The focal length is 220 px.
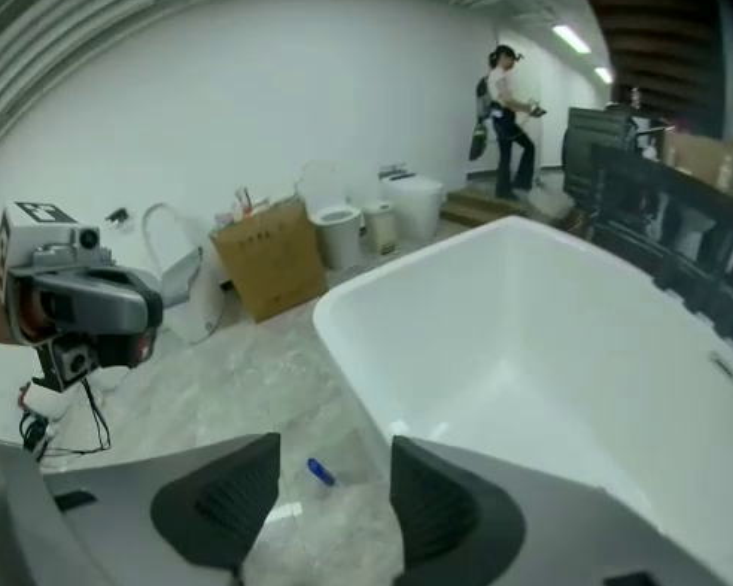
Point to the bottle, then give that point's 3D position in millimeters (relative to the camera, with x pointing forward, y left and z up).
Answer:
[321, 471], at (523, 121, -521)

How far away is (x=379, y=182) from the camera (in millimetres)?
2196

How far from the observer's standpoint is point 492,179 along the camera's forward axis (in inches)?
106.34

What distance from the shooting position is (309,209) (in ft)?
5.787

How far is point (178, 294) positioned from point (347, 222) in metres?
1.214

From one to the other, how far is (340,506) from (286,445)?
1.023ft

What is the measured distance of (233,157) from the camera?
149.1 centimetres

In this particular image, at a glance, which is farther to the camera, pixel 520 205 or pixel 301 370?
pixel 520 205

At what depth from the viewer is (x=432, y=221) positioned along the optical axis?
2001mm

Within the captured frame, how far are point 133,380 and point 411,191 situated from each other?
2657mm

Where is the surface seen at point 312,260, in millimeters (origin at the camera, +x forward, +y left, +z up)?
(1374, 334, 209)

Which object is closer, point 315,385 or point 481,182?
point 315,385

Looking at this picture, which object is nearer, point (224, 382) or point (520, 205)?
point (224, 382)

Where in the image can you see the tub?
[551, 348]

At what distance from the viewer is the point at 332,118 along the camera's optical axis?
1729mm

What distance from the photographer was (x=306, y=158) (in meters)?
1.784

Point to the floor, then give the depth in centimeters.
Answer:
(227, 377), 101.2 centimeters

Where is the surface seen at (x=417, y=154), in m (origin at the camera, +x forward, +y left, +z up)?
(2.250, -0.566, 1.471)

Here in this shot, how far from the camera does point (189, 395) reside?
3.023 ft

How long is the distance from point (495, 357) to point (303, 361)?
2.804 ft
